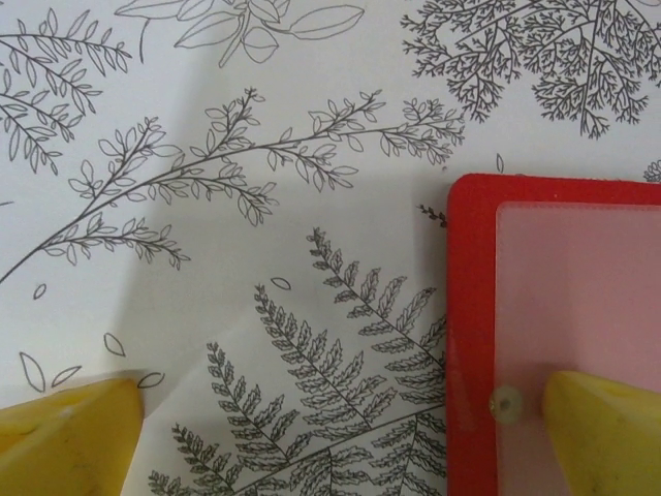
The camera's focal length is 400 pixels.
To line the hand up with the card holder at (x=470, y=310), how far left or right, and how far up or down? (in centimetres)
3.2 right and 1.5 up
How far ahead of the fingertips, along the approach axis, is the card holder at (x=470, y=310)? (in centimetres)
1.3
